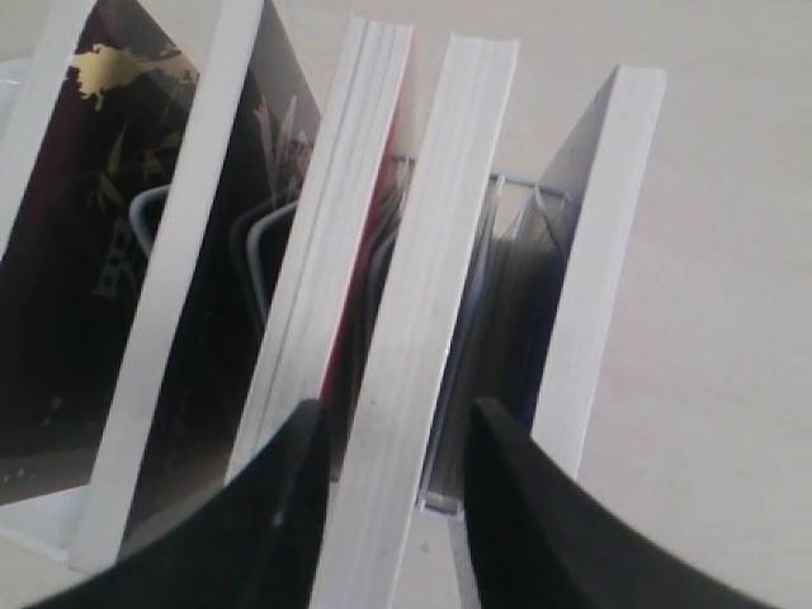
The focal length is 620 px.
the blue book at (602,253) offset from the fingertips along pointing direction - 3 centimetres.
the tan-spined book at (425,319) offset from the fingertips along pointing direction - 3 centimetres.
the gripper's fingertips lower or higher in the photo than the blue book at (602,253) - Lower.
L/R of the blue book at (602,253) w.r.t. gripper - Right.
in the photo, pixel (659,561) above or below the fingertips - Below.
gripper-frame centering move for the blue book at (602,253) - 5 centimetres right, then 3 centimetres up.
